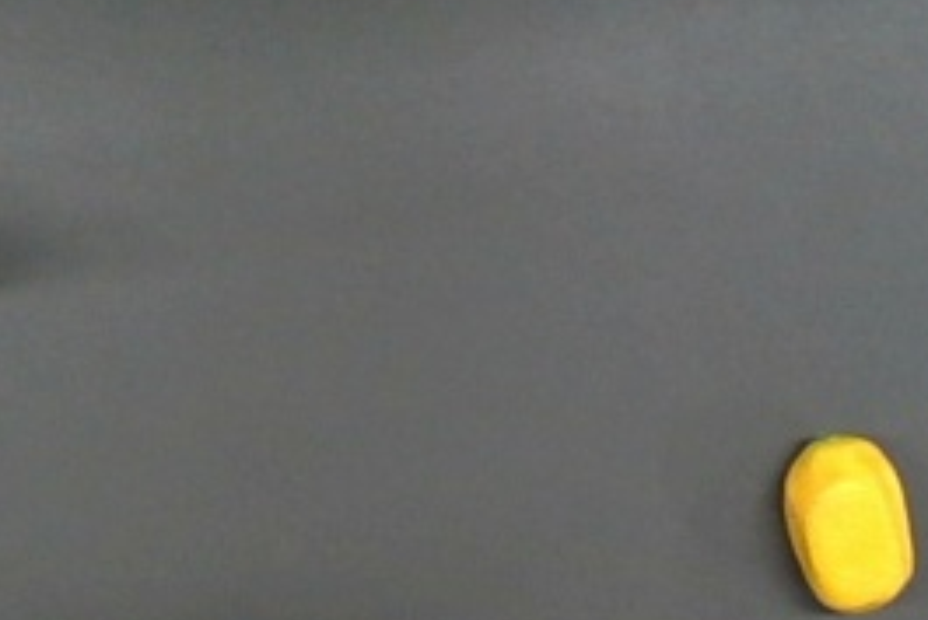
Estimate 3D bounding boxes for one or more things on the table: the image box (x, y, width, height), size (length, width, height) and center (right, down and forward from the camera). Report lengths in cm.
1. yellow oval object: [784, 434, 130, 179], [7.4, 5.0, 4.2], [16.8, 9.3, 59.4] cm

